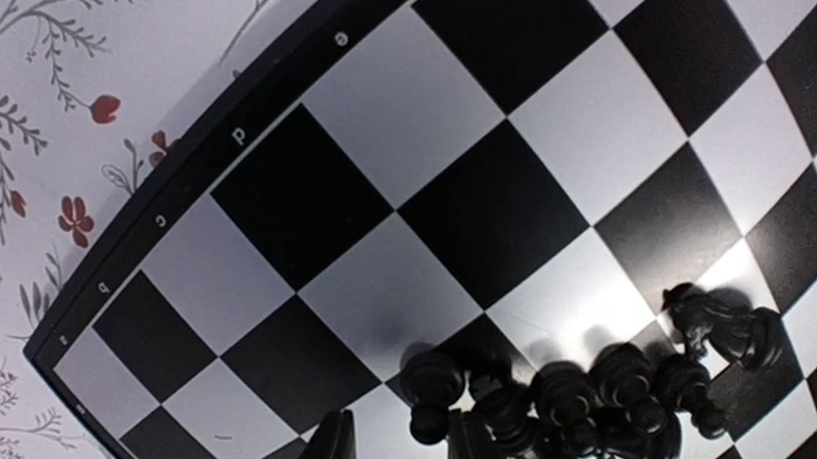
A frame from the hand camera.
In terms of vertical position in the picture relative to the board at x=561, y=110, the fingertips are further down.
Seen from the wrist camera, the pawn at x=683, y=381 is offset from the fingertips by 3 in right.
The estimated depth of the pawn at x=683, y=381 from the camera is 4 in.
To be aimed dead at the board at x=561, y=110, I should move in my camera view up.
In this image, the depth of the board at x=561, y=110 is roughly 4 in.
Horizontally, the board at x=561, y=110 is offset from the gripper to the right.
